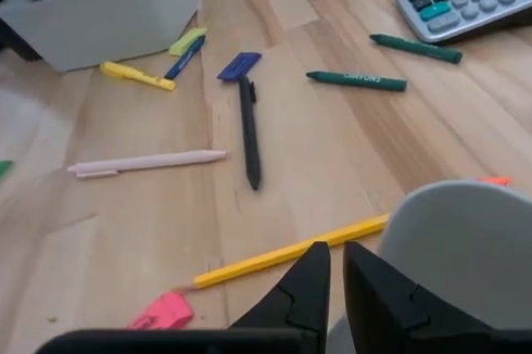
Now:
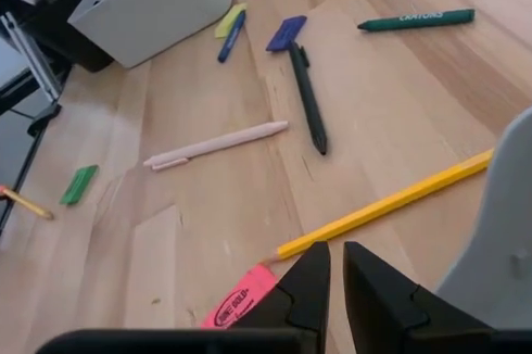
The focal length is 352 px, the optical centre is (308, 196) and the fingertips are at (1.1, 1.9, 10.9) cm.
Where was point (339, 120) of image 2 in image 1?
[275, 158]
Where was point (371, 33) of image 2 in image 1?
[318, 82]
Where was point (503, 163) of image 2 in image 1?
[396, 229]
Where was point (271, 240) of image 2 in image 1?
[188, 269]
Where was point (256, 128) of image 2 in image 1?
[194, 153]
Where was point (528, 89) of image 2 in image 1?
[439, 159]
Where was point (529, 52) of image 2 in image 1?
[443, 127]
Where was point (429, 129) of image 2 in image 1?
[353, 181]
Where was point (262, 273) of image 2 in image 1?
[175, 300]
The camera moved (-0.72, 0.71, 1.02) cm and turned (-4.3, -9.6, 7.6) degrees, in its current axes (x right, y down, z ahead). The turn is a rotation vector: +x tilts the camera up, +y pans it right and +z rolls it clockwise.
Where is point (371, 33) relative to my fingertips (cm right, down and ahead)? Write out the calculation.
Same point in image 1: (318, 82)
Lens distortion: small, but the parallax is too slight for a reliable depth
Depth by eye ≈ 27.6 cm
Right of the camera = (x - centre x) × depth / focal length = (371 - 308) × 27.6 / 352 = 4.9 cm
Down from the camera = (y - centre y) × depth / focal length = (33 - 196) × 27.6 / 352 = -12.8 cm
From the fingertips = (right, down, depth) - fingertips = (4.9, -12.8, 27.6) - (1.1, 1.9, 10.9) = (3.8, -14.7, 16.7) cm
Between the fingers? no
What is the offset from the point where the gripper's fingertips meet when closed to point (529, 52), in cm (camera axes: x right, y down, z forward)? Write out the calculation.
Same point in image 1: (443, 127)
Lens distortion: small
With the camera's turn undone = (443, 127) rotated by (4.3, 9.6, -7.6) degrees = (506, 69)
Disparity in x = 506 - 529 = -23 px
Pixels from centre = 506 - 308 = 198 px
Depth = (focal length × move right - pixels from centre × move ahead) / disparity = (352 × (-0.72) - 198 × 1.02) / (-23) = (-253.44 - 201.96) / (-23) = -455.4 / (-23) = 19.8 cm
Right of the camera ≈ 12.6 cm
Down from the camera ≈ -8.2 cm
From the fingertips = (right, down, depth) - fingertips = (12.6, -8.2, 19.8) - (1.1, 1.9, 10.9) = (11.5, -10.1, 8.9) cm
Between the fingers? no
